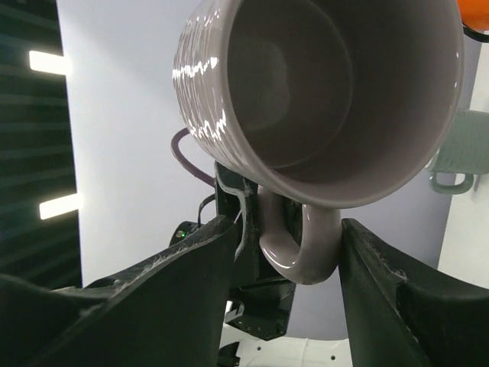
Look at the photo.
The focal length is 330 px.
Q1. Cropping away the lower part of the picture bit by bit, which of the pale grey-green mug near <467, 154> or the grey mug near <316, 80> is the last to remain?
[A] the grey mug
[B] the pale grey-green mug
A1. A

Q2. A person facing toward the camera: which side of the grey mug near <316, 80> is the pale grey-green mug near <467, 154> on for them, left or right?
[A] left
[B] right
A2. A

Q3. Of the statements the grey mug near <316, 80> is nearer or the pale grey-green mug near <467, 154> is nearer, regarding closeness to the lens, which one is an error?
[A] the grey mug is nearer
[B] the pale grey-green mug is nearer
A3. B

Q4. Suppose the pale grey-green mug near <467, 154> gets nudged to the right in the picture; would it end up more centred?
[A] yes
[B] no
A4. B

